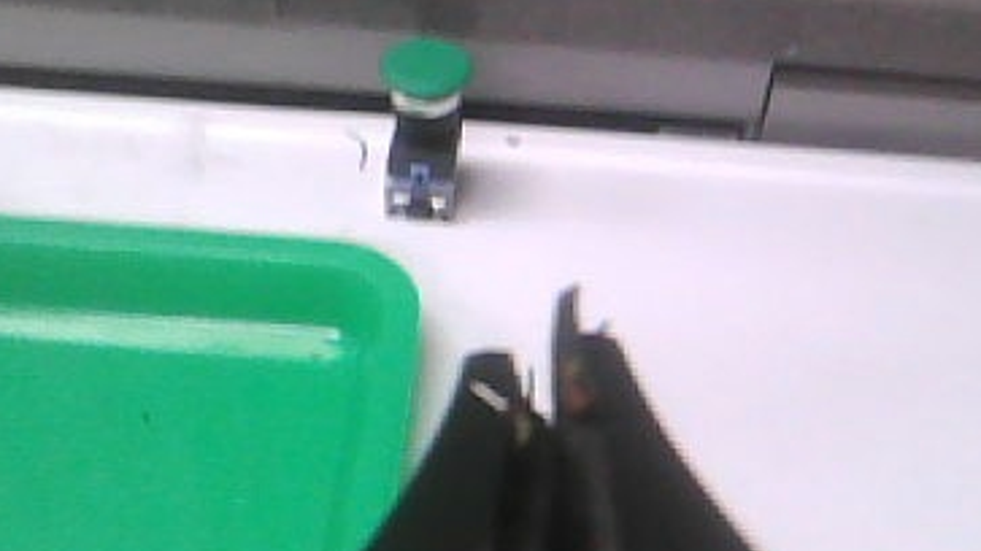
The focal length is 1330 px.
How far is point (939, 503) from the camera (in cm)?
48.2
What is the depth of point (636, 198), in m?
0.60
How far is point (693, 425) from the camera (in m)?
0.50
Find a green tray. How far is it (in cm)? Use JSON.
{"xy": [17, 482], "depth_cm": 45.7}
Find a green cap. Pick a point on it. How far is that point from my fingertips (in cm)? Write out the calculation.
Where the fingertips would meet: pixel (555, 449), depth: about 11.7 cm
Green cap: pixel (425, 68), depth: about 54.1 cm
Forward = object depth - fingertip depth = 54.1 - 11.7 = 42.4 cm
Right of the fingertips: about -4.2 cm
Down from the fingertips: about -3.8 cm
Straight-line distance = sqrt(forward^2 + right^2 + down^2) = sqrt(42.4^2 + (-4.2)^2 + (-3.8)^2) = 42.8 cm
